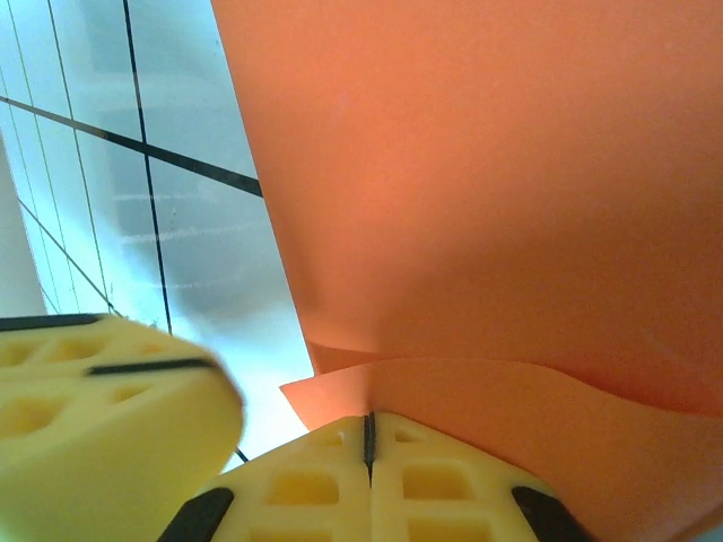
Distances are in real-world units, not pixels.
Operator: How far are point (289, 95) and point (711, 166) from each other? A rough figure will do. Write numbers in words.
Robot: seven centimetres
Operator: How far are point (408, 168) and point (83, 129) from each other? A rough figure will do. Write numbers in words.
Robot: twenty-one centimetres
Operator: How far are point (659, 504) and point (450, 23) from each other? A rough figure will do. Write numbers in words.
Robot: seven centimetres
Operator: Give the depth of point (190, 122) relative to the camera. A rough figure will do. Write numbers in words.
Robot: thirteen centimetres
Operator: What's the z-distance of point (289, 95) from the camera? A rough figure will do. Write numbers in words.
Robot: nine centimetres
